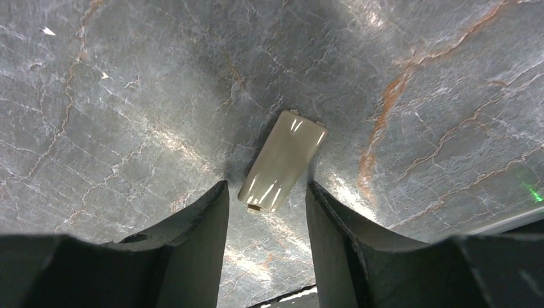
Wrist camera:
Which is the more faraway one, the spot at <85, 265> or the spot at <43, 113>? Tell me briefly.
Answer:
The spot at <43, 113> is further away.
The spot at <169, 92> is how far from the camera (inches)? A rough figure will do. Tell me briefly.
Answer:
Approximately 5 inches.
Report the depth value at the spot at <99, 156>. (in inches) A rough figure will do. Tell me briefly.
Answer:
About 6 inches.
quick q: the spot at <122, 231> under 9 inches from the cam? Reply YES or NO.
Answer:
YES
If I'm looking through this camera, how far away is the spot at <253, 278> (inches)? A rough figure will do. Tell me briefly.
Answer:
Roughly 8 inches.
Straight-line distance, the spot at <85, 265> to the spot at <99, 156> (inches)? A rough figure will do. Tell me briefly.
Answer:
Approximately 5 inches.
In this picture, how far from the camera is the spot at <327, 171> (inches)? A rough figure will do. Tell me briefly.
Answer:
It's 6 inches away.
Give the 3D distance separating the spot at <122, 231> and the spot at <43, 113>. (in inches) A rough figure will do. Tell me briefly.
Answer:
~4 inches
